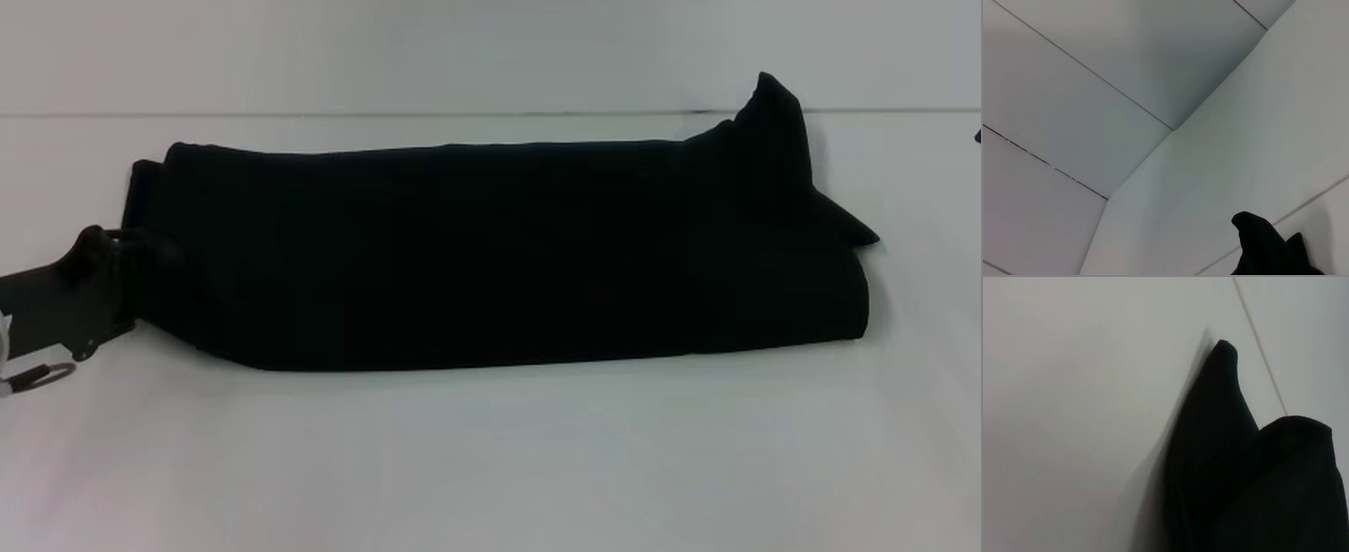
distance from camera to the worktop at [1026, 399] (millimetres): 153
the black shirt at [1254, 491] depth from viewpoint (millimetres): 230
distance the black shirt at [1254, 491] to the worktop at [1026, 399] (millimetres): 118
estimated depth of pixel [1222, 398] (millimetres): 260
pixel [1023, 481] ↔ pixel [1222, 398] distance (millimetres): 134
